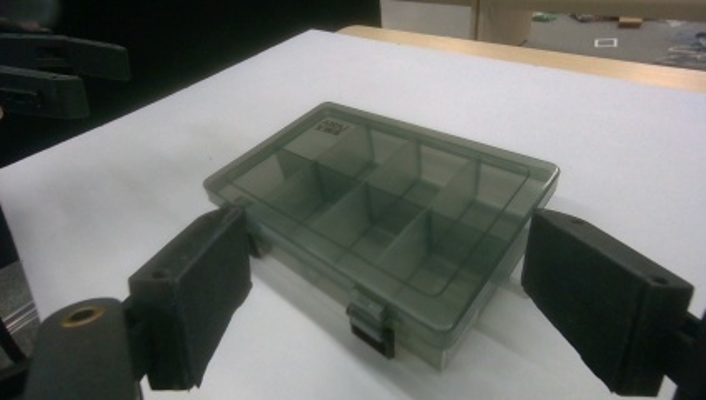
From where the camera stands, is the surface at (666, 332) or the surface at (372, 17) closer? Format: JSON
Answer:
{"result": "surface at (666, 332)"}
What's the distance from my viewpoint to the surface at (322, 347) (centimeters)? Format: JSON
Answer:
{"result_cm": 20.2}
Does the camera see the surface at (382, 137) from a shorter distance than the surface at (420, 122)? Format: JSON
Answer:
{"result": true}
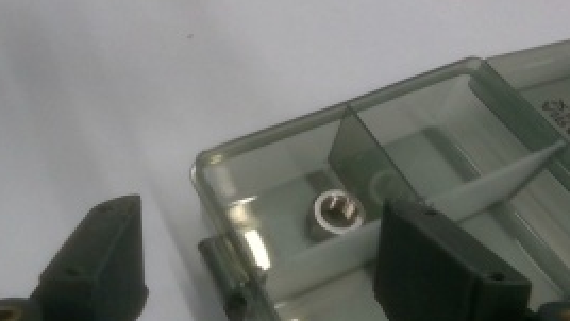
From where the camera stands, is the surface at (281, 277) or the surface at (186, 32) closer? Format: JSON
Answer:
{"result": "surface at (281, 277)"}
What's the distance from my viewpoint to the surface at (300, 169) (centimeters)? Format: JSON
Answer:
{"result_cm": 20.3}
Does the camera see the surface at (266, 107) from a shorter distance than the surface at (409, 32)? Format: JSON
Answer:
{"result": true}
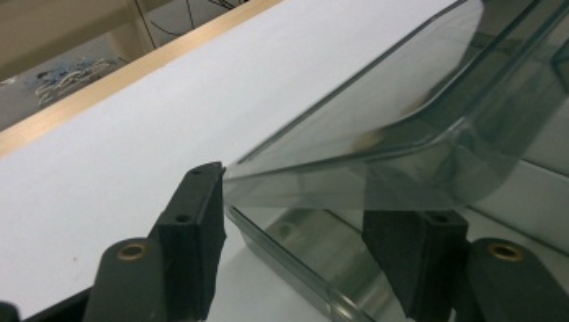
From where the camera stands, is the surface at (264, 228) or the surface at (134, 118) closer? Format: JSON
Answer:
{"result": "surface at (264, 228)"}
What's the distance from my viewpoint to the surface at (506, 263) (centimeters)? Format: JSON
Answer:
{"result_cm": 6.7}
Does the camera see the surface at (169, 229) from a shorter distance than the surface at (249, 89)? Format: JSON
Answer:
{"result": true}
